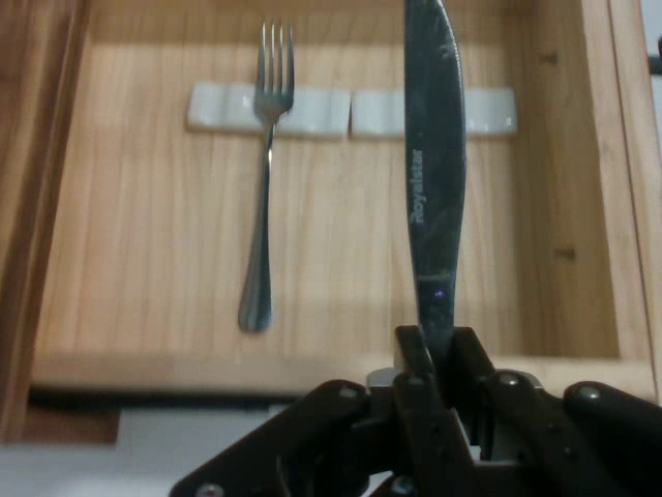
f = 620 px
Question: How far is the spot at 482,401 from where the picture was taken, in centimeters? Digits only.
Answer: 13.6

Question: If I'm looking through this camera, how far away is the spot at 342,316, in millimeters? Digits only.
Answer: 406

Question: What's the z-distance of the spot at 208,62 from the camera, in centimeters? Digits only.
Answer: 47.0

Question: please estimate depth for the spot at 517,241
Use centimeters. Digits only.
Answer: 41.6

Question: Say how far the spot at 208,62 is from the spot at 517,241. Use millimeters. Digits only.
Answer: 260

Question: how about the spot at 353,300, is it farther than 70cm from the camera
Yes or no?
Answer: No

